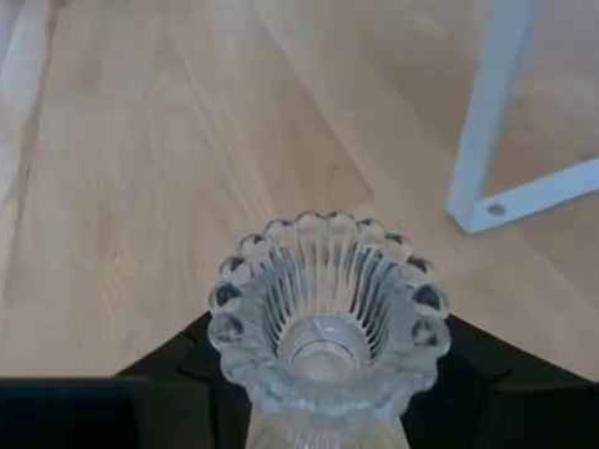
What depth does the camera see pixel <453, 211> at? Answer: About 0.185 m
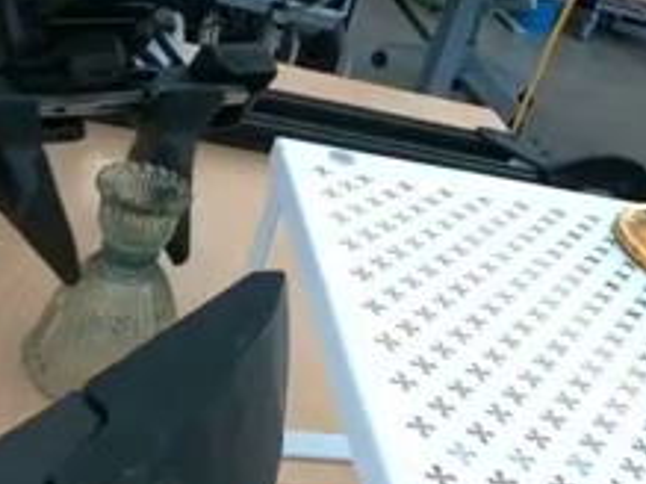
What depth does the camera see pixel <213, 420> at? Answer: About 0.077 m
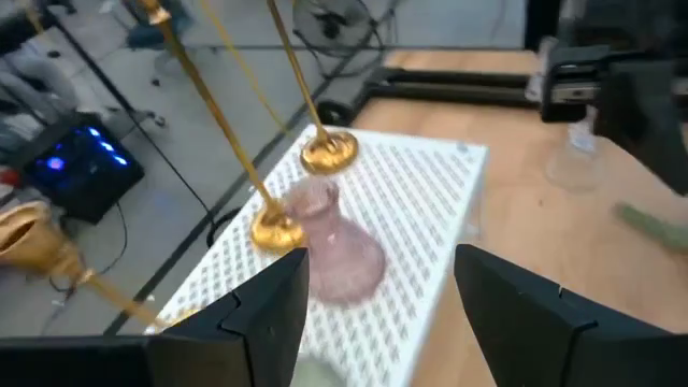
What depth does the camera see pixel <471, 34> at? Answer: About 2.430 m
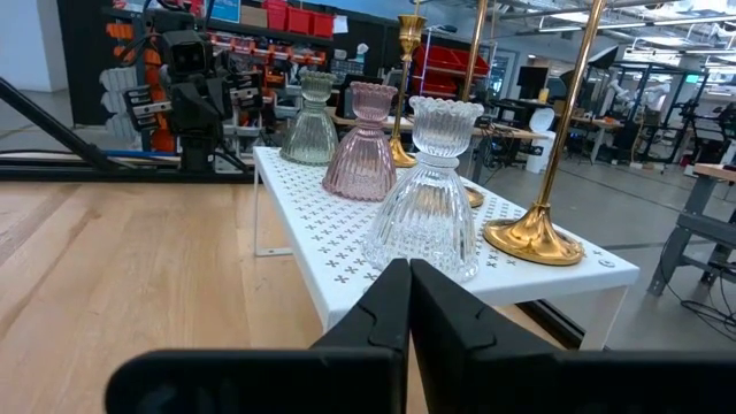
What depth does the camera see pixel <323, 25> at? Answer: About 2.192 m
